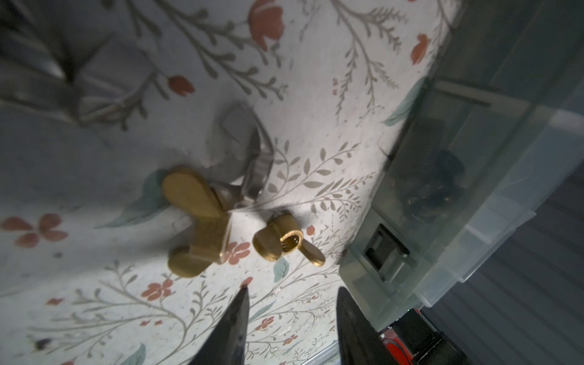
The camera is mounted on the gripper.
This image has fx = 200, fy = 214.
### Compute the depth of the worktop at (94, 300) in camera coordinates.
Looking through the camera, the worktop at (94, 300) is about 8.1 cm away.

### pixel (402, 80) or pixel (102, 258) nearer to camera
For pixel (402, 80) versus pixel (102, 258), closer to the camera is pixel (102, 258).

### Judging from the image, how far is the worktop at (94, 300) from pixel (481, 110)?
The distance separating the worktop at (94, 300) and pixel (481, 110) is roughly 17.6 cm.

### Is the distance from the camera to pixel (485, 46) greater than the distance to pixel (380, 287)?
no

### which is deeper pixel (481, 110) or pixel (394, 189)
Checking pixel (481, 110) against pixel (394, 189), the farther from the camera turns out to be pixel (394, 189).

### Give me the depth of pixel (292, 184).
The range from the camera to pixel (292, 184) is 10.2 cm.

